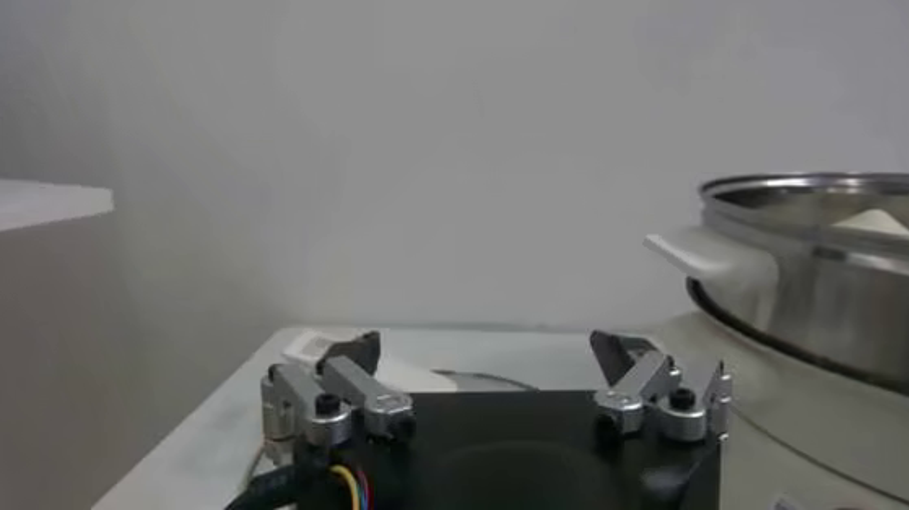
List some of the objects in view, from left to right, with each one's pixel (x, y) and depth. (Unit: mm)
white plastic object: [308, 346]; 421 mm
white plastic object: [743, 276]; 282 mm

